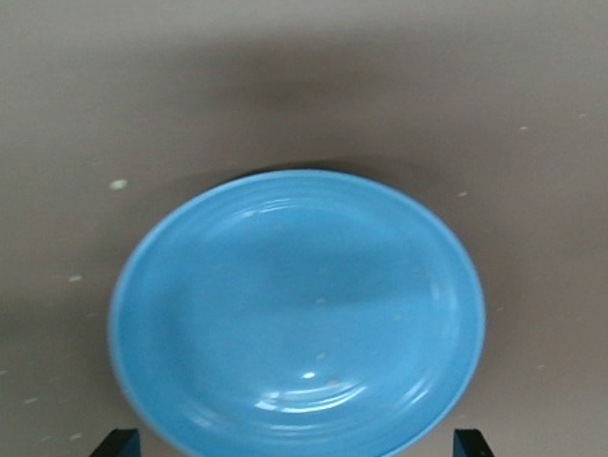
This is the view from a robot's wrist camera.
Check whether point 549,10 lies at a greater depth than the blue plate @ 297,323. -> No.
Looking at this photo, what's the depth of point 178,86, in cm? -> 25.6 cm.
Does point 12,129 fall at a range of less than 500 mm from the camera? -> Yes.
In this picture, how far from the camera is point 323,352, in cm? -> 31.3 cm.
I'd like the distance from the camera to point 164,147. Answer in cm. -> 26.7 cm.
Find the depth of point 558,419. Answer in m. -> 0.351 m.
